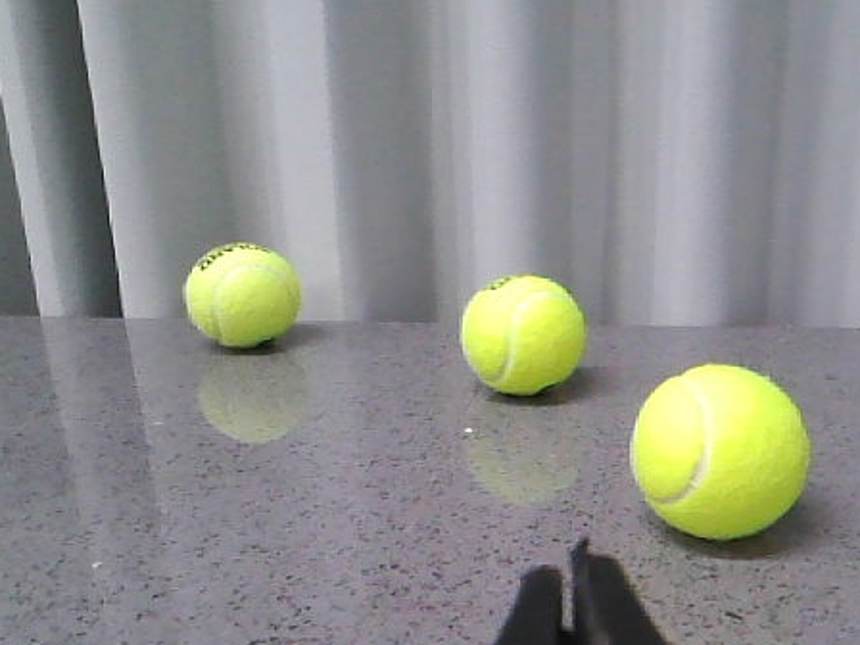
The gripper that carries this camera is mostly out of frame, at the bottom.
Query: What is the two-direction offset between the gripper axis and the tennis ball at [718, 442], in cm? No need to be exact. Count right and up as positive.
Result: (5, -7)
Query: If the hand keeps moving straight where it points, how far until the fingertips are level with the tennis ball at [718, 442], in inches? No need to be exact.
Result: 8
